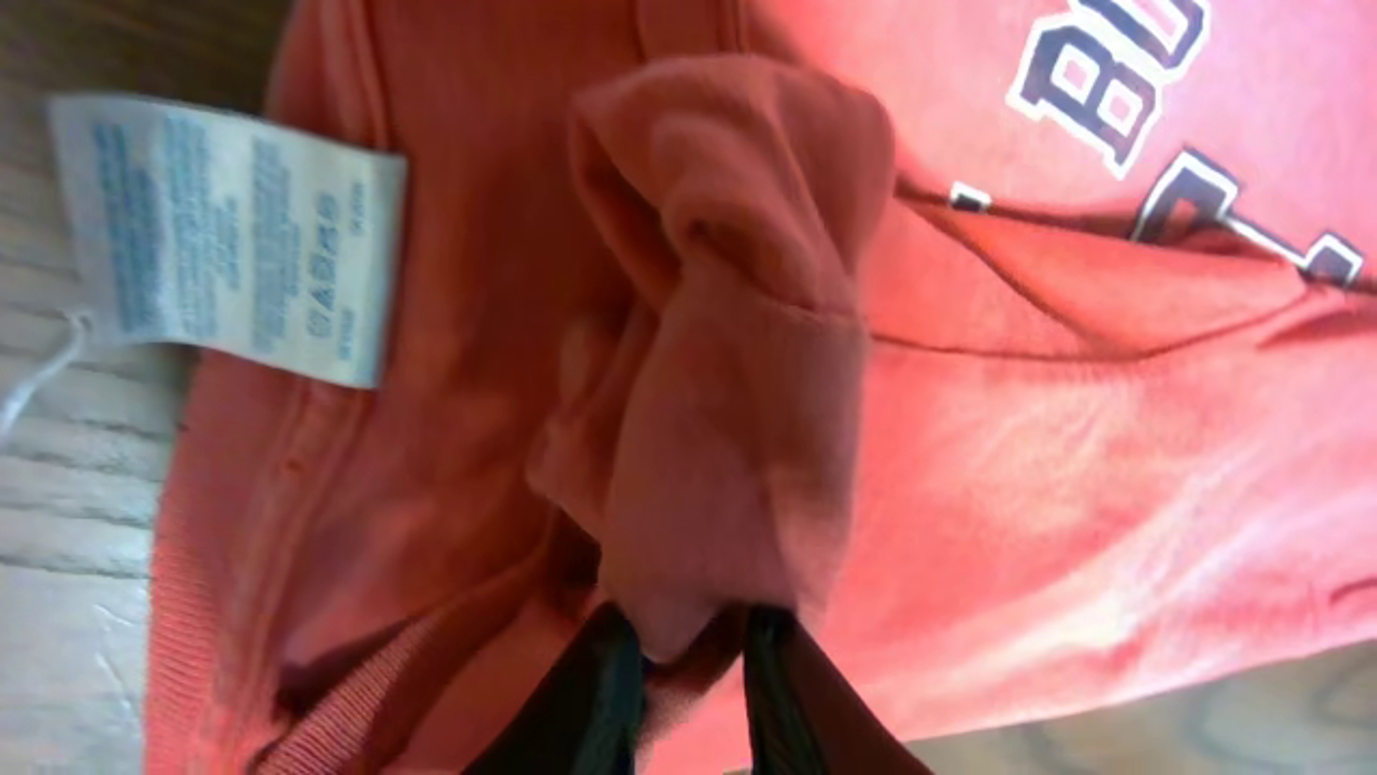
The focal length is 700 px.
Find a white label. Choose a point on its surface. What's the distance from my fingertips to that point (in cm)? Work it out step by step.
Where the fingertips would meet: pixel (685, 635), depth ≈ 9.5 cm
White label: pixel (226, 240), depth ≈ 9.1 cm
Ahead = object depth − fingertip depth = 9.1 − 9.5 = -0.4 cm
Right of the fingertips ≈ -6.0 cm
Down from the fingertips ≈ -5.3 cm
Total distance = √(ahead² + right² + down²) = √((-0.4)² + (-6.0)² + (-5.3)²) = 8.0 cm
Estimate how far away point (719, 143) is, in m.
0.09
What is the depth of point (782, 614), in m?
0.09
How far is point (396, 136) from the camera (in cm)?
9.6
